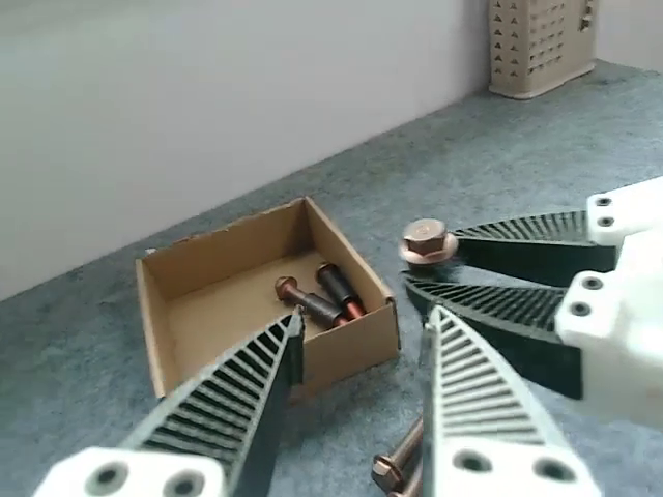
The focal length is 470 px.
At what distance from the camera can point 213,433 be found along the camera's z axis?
0.287 ft

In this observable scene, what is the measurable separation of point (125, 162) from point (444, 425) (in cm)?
43.3

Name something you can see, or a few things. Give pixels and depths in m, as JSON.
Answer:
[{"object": "beige perforated basket", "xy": [541, 42], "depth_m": 0.530}, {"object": "pale wall", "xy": [208, 93], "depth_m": 0.453}]

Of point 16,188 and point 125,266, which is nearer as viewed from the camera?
point 16,188

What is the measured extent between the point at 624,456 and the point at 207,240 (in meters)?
0.312

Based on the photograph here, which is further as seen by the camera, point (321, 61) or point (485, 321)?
point (321, 61)

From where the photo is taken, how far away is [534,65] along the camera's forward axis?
21.62 inches

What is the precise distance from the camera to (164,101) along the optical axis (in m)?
0.435

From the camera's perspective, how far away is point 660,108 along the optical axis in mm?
530

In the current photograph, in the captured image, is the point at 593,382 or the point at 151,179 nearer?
the point at 593,382

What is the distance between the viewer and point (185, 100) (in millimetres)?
446

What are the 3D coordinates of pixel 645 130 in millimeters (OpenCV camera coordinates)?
(332, -125, 495)

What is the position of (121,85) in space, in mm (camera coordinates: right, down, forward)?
(-184, -143, 411)

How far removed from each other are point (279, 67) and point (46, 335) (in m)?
0.329

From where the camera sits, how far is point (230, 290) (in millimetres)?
397

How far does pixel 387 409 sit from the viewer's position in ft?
0.948

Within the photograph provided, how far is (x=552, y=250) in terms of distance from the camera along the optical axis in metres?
0.161
